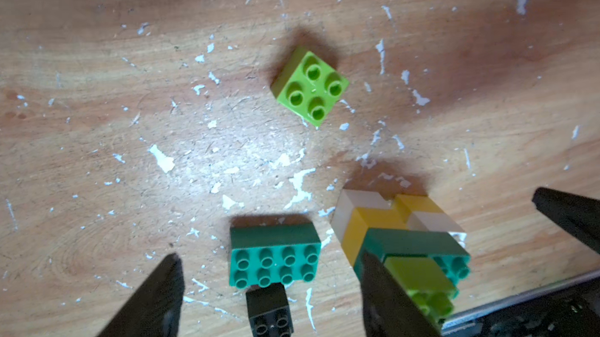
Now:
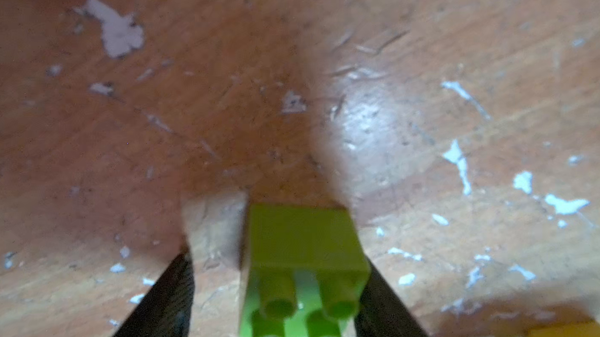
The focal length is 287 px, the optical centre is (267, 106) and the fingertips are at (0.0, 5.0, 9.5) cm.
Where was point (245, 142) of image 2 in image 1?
[296, 2]
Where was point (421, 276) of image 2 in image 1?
[351, 126]
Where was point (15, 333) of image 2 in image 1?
[105, 92]
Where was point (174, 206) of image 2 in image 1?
[250, 26]
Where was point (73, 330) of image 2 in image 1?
[144, 102]
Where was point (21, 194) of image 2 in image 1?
out of view
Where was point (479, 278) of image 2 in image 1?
[378, 139]
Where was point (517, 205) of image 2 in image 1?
[401, 91]
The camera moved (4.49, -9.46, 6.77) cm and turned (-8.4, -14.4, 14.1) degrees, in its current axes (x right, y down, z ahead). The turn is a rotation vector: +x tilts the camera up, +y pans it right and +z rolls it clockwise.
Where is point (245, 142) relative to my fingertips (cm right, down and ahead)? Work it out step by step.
In image 1: (296, 2)
Lens distortion: small
Without the rotation = (296, 2) rotated by (8.4, 14.4, -14.1) degrees = (341, -69)
Shift in y = -69 − 142 = -211 px
Pixels from centre = -69 − 106 = -175 px
Depth = (focal length × move down − pixels from centre × move ahead) ÷ shift = (287 × (-9.46) − (-175) × 6.77) ÷ (-211) = (-2715.02 − (-1184.75)) ÷ (-211) = -1530.27 ÷ (-211) = 7.3 cm
Right of the camera = (x − centre x) × depth ÷ focal length = (245 − 267) × 7.3 ÷ 287 = -0.6 cm
Down from the camera = (y − centre y) × depth ÷ focal length = (142 − 106) × 7.3 ÷ 287 = 0.9 cm
From the fingertips = (right, down, depth) − fingertips = (-0.6, 0.9, 7.3) − (0.0, 5.0, 9.5) = (-0.6, -4.1, -2.2) cm
Is that point where the fingertips would close? no
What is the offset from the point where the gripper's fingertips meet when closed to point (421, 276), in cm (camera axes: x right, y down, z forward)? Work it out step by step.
In image 1: (351, 126)
Lens distortion: small
Without the rotation = (351, 126) rotated by (8.4, 14.4, -14.1) degrees = (435, 51)
Shift in y = 51 − 276 = -225 px
Pixels from centre = 51 − 106 = -55 px
Depth = (focal length × move down − pixels from centre × move ahead) ÷ shift = (287 × (-9.46) − (-55) × 6.77) ÷ (-225) = (-2715.02 − (-372.35)) ÷ (-225) = -2342.67 ÷ (-225) = 10.4 cm
Right of the camera ≈ 5.6 cm
Down from the camera ≈ 5.8 cm
From the fingertips = (right, down, depth) − fingertips = (5.6, 5.8, 10.4) − (0.0, 5.0, 9.5) = (5.6, 0.8, 0.9) cm
Is that point where the fingertips would close? no
